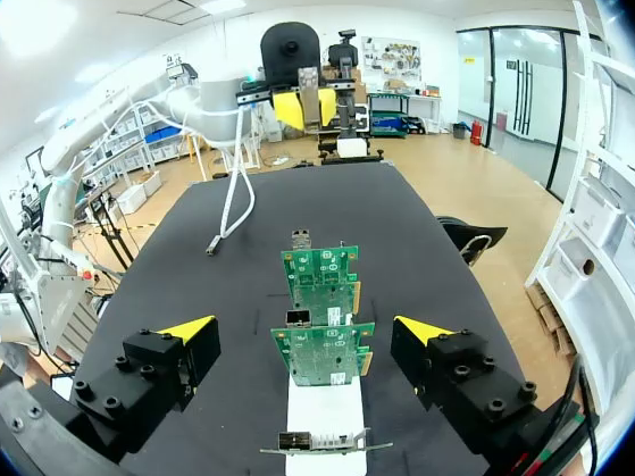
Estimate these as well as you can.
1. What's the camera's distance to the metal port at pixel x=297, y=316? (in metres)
about 0.143 m
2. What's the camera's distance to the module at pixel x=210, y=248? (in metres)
about 0.435 m
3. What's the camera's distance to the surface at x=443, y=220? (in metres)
about 1.054 m
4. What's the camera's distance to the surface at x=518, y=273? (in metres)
about 1.191 m
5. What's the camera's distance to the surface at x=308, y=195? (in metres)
about 0.582 m
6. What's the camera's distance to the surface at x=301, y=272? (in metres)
about 0.213 m
